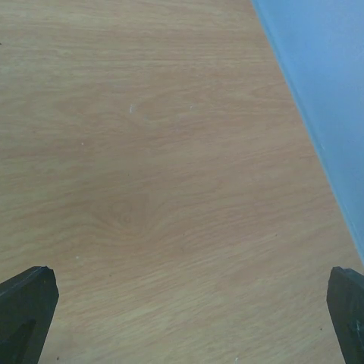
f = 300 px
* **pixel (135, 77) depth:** 32.0 centimeters
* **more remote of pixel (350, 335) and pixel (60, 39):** pixel (60, 39)
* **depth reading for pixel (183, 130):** 31.9 centimeters
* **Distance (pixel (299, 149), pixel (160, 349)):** 27.2 centimeters
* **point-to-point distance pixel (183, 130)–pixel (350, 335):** 26.1 centimeters
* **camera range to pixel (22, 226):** 23.9 centimeters
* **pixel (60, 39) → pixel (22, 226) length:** 19.2 centimeters
